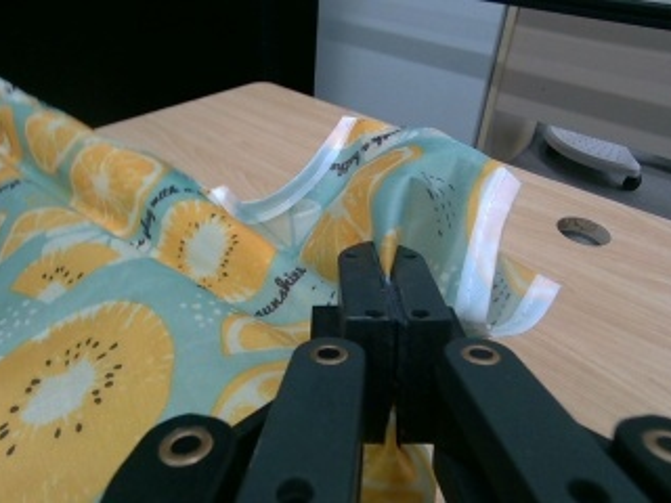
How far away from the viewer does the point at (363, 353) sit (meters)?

0.070

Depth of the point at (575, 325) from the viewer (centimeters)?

33.8

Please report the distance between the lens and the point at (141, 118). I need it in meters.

0.618

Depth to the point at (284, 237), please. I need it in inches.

7.5

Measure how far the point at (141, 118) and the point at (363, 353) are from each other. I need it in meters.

0.641

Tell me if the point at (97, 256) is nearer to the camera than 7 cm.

No

